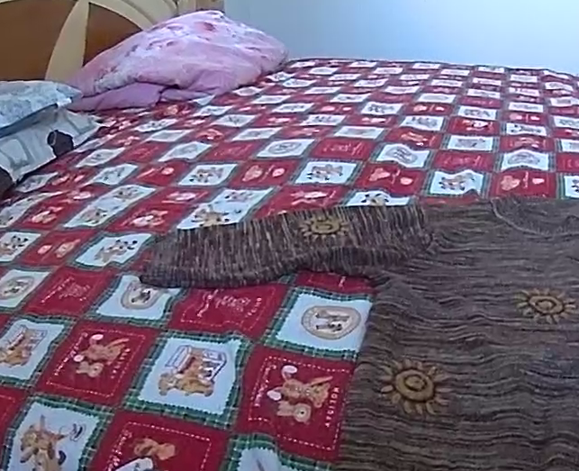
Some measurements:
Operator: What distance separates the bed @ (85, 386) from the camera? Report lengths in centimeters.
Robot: 40.2 cm
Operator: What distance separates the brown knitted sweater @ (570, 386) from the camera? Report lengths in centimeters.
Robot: 34.0 cm
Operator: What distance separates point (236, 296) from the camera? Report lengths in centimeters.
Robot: 48.9 cm
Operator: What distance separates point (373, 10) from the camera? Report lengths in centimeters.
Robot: 221.5 cm
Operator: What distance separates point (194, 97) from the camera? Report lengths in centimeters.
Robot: 127.8 cm
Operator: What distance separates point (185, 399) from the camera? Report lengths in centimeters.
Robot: 38.0 cm
